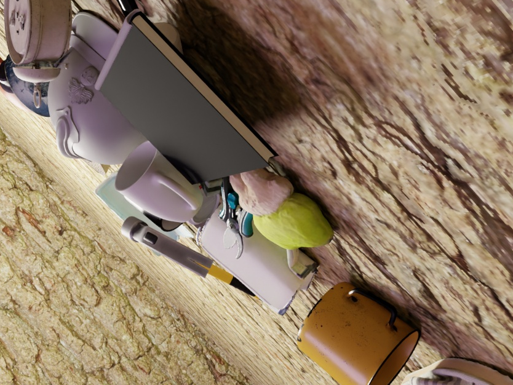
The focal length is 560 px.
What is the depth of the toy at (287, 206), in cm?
57.5
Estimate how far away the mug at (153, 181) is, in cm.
64.0
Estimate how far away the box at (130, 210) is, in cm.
113.4
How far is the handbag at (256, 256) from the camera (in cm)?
70.5
